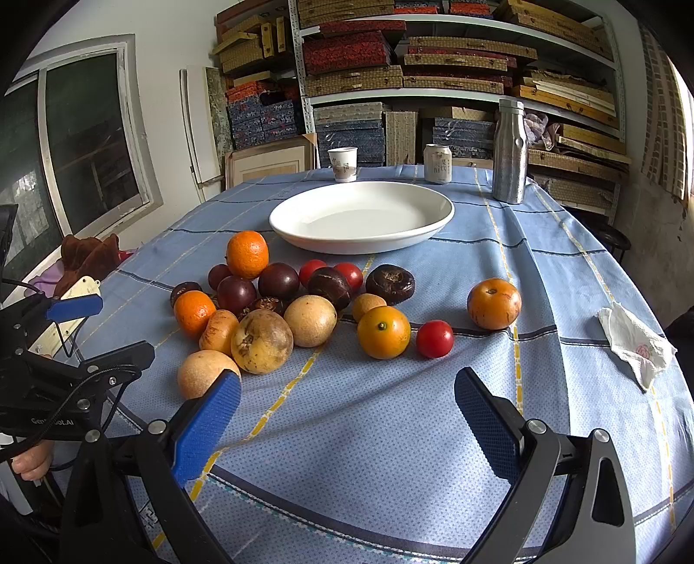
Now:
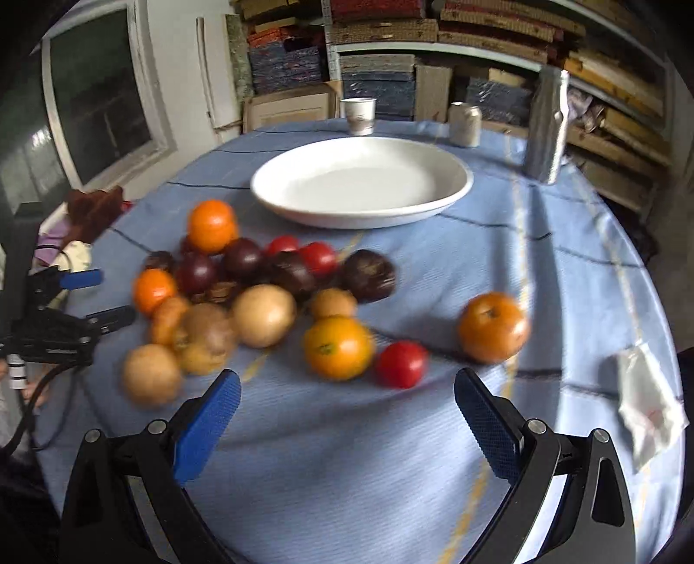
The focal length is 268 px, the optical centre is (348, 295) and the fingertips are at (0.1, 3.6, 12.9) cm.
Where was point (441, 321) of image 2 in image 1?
[454, 310]
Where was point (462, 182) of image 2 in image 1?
[447, 209]
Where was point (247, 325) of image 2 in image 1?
[301, 327]
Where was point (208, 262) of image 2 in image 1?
[248, 284]
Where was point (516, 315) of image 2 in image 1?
[511, 289]
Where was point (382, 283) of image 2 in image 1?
[403, 287]
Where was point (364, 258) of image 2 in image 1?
[385, 270]
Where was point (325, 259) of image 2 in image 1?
[353, 275]
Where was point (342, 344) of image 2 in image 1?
[393, 322]
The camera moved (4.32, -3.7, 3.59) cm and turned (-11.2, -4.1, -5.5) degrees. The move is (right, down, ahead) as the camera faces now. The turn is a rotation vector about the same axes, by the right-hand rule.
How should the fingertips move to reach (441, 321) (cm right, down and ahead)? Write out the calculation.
Match in image 1: (454, 310)
Lens distortion: small
Without the rotation = (454, 310) rotated by (11.2, 4.1, 5.5) degrees = (478, 269)
Shift in y = 269 - 321 = -52 px
Pixels from centre = 269 - 295 = -26 px
Depth = (focal length * move down - pixels from centre * move ahead) / shift = (268 * (-3.7) - (-26) * 3.59) / (-52) = (-991.6 - (-93.34)) / (-52) = -898.26 / (-52) = 17.3 cm
Right of the camera: about 6.3 cm
Down from the camera: about 1.7 cm
Offset = (right, down, depth) - fingertips = (6.3, 1.7, 17.3) - (0.1, 3.6, 12.9) = (6.2, -1.9, 4.4) cm
If I closed now, would that point be between the fingertips? no
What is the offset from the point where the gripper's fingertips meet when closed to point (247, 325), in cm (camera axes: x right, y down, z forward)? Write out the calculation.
Match in image 1: (301, 327)
Lens distortion: too large to triangulate
Depth by eye: about 15.9 cm
Right of the camera: about -6.4 cm
Down from the camera: about 1.8 cm
Offset = (right, down, depth) - fingertips = (-6.4, 1.8, 15.9) - (0.1, 3.6, 12.9) = (-6.5, -1.8, 3.0) cm
If I closed now, would that point be between the fingertips? no
